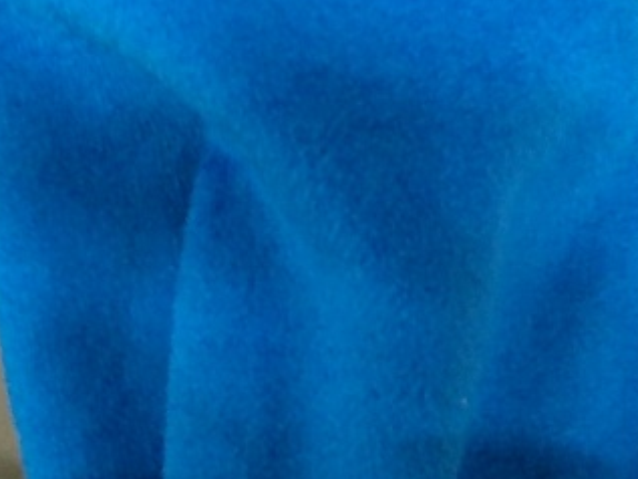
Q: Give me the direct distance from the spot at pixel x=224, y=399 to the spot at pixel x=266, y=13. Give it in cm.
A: 6.6
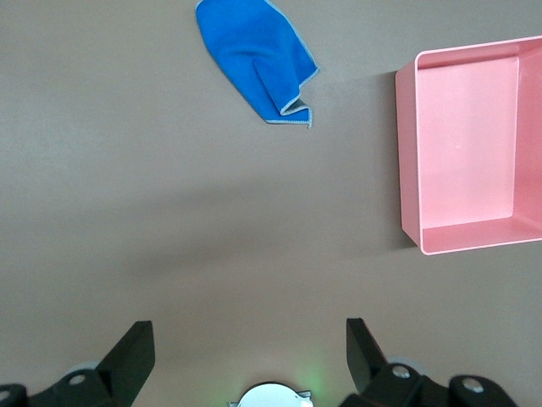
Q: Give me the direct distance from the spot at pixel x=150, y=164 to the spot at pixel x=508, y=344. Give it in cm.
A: 84.3
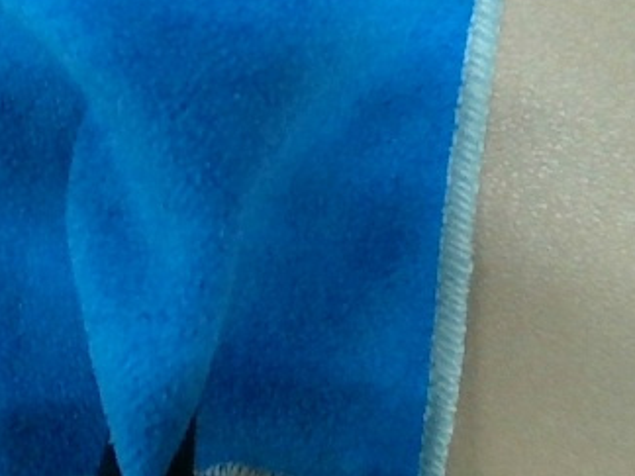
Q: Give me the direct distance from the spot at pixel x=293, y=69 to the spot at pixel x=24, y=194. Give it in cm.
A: 6.0
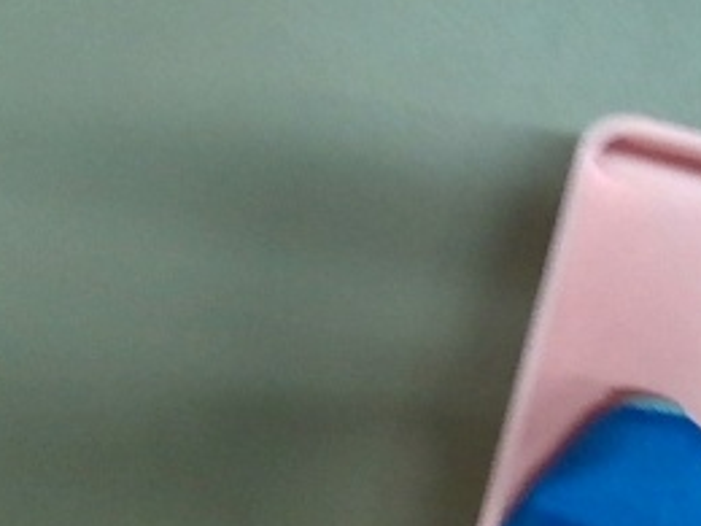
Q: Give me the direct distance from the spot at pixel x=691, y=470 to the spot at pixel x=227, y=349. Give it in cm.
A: 19.4
